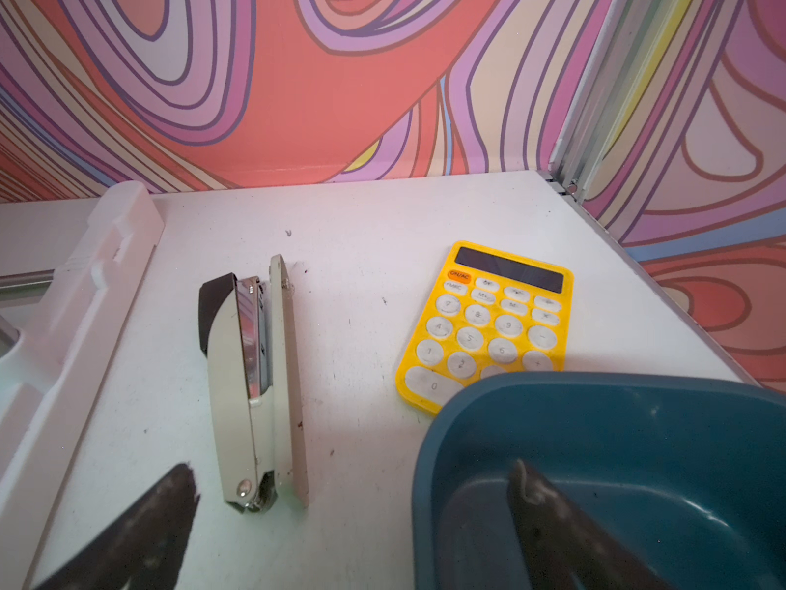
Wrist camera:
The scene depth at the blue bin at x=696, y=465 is 144 mm.
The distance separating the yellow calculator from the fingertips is 167 mm.
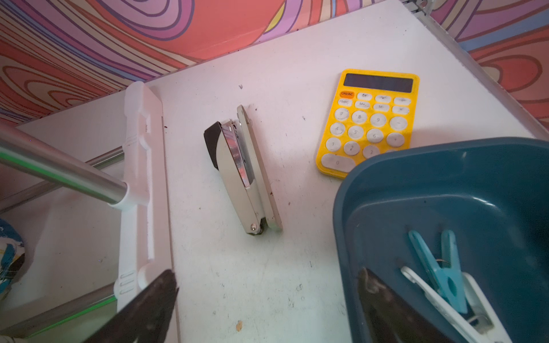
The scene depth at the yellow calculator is 218 mm.
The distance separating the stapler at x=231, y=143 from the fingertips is 165 mm.
